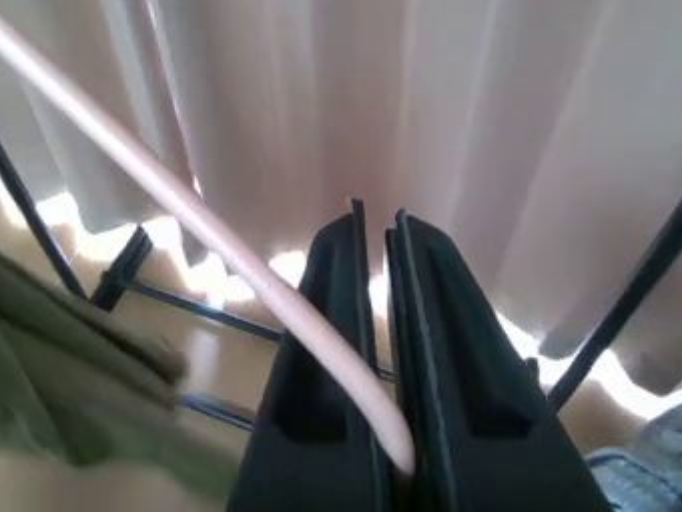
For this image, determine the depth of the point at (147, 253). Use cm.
about 116.5 centimetres
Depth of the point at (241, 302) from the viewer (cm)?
about 112.3 centimetres
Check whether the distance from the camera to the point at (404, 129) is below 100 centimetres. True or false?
true
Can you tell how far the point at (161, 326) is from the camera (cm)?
about 109.7 centimetres
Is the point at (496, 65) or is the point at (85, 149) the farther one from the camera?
the point at (85, 149)
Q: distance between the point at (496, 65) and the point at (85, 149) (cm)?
about 61.1 centimetres
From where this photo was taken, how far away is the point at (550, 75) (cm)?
about 68.5 centimetres
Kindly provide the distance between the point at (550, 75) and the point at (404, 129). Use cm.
about 18.4 centimetres
